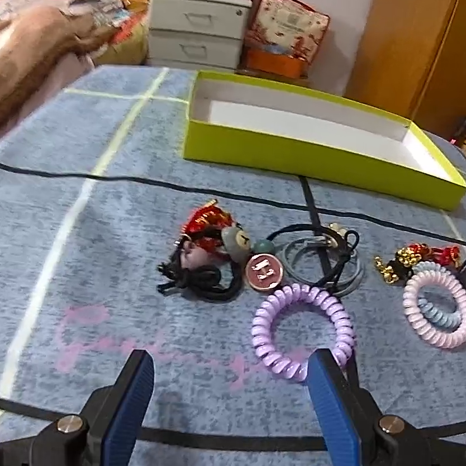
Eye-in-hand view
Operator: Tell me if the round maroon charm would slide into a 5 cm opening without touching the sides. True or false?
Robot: True
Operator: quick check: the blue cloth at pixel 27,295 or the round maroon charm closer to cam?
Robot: The blue cloth
